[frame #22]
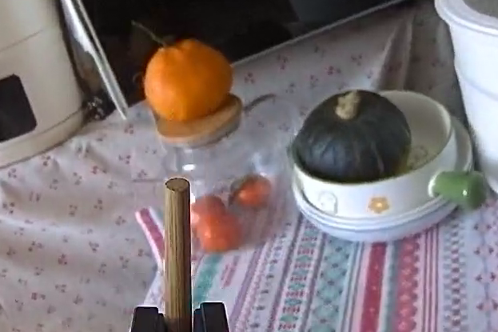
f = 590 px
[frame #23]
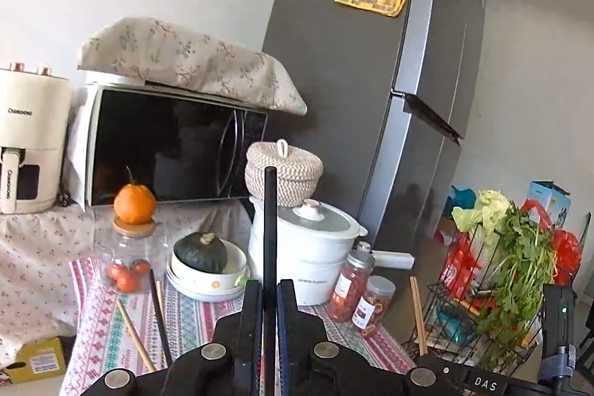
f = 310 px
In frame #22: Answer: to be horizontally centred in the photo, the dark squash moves left.
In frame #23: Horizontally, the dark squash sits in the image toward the left.
